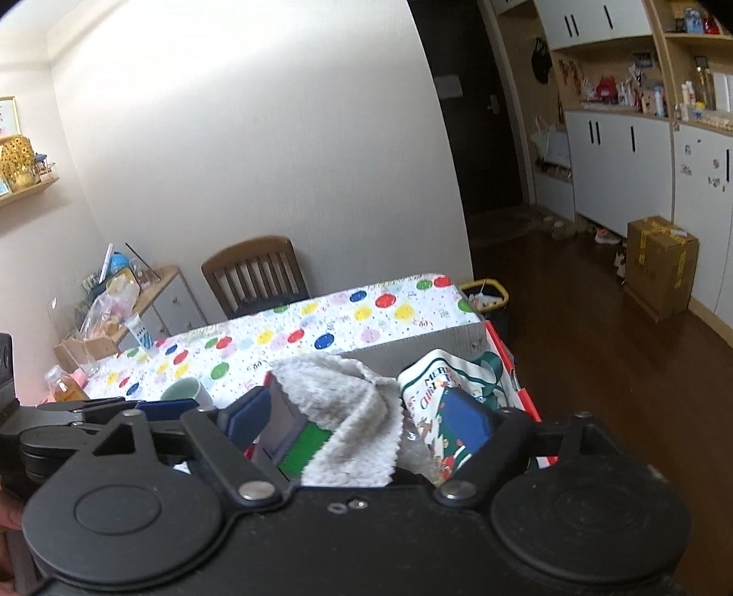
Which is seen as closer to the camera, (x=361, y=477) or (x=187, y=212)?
(x=361, y=477)

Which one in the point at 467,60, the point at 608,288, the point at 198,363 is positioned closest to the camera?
the point at 198,363

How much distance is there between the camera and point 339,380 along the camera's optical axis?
12.81 inches

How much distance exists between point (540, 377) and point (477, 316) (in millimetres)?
963

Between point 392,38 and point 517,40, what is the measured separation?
203.5 cm

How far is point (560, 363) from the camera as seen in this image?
1.320 m

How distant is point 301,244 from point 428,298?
0.894 meters

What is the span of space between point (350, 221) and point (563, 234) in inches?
71.58

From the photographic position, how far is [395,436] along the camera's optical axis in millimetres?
296

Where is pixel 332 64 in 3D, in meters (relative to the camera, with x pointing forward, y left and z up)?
(1.058, 0.104, 0.955)

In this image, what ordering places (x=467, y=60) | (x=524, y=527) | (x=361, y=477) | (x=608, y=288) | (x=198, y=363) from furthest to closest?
1. (x=467, y=60)
2. (x=608, y=288)
3. (x=198, y=363)
4. (x=361, y=477)
5. (x=524, y=527)

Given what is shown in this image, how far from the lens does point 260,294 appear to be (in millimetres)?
1495

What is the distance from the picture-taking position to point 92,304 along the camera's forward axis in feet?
3.404

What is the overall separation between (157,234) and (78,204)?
1.543ft

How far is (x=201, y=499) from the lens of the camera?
0.162ft

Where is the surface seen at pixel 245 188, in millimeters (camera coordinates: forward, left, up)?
(1282, 468, 511)

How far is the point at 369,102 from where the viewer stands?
3.769ft

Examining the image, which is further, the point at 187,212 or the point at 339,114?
the point at 187,212

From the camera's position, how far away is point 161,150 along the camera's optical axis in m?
1.153

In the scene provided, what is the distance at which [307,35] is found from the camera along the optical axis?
988mm

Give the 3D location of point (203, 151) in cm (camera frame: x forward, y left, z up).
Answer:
(118.4, 63.9, 66.3)

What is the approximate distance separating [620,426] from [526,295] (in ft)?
3.319

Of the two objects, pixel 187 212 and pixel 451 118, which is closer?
pixel 187 212
